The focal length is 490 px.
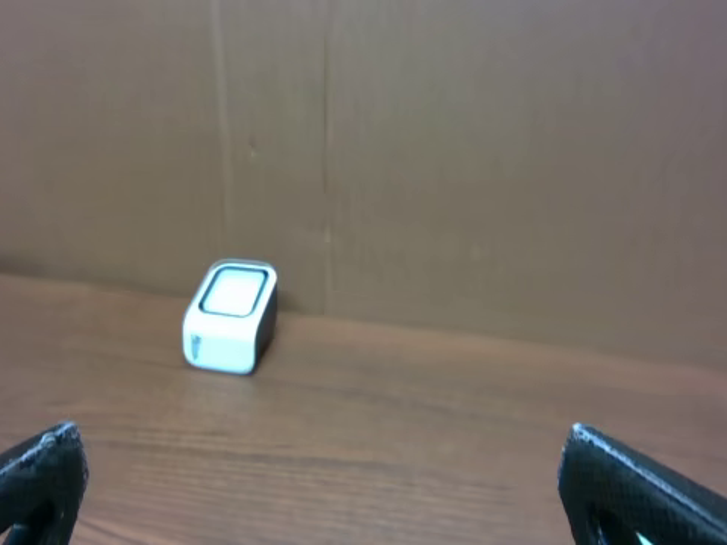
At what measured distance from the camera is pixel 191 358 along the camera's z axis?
1.845ft

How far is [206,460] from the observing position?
17.30 inches

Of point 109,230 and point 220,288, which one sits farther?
point 109,230

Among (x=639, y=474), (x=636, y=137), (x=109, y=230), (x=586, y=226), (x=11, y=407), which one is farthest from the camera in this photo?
(x=109, y=230)

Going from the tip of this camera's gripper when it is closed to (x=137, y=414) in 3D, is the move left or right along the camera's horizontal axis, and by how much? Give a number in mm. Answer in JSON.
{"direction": "left", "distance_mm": 227}

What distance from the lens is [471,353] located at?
62.1 cm

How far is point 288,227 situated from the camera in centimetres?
66.3

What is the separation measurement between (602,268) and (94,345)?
0.632m

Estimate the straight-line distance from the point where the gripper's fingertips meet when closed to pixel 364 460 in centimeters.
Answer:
38.3

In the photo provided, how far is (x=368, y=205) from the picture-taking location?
629mm

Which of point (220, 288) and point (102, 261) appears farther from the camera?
point (102, 261)

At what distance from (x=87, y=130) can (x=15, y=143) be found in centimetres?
14.1

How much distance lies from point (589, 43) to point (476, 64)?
0.365ft

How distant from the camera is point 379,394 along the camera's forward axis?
540 millimetres

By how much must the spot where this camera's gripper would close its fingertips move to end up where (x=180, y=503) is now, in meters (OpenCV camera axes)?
(-0.143, 0.158, 0.300)

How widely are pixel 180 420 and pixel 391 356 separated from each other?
257mm

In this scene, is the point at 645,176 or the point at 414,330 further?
the point at 414,330

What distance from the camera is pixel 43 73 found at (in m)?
0.649

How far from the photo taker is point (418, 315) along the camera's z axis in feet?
2.219

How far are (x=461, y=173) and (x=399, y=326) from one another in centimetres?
21.9

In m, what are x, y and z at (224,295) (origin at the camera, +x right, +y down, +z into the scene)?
(-0.167, 0.028, 0.579)

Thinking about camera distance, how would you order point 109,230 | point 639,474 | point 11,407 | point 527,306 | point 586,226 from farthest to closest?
point 109,230 > point 527,306 > point 586,226 > point 11,407 > point 639,474

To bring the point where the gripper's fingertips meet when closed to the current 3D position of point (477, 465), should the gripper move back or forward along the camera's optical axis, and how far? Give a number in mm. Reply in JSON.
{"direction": "forward", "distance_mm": 359}

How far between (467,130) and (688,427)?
38.1 centimetres

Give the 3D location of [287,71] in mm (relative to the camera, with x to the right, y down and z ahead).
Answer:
(-92, -241, 582)

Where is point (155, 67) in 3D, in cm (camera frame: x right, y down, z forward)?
(-27.0, -26.7, 61.2)

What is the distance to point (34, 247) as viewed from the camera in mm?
777
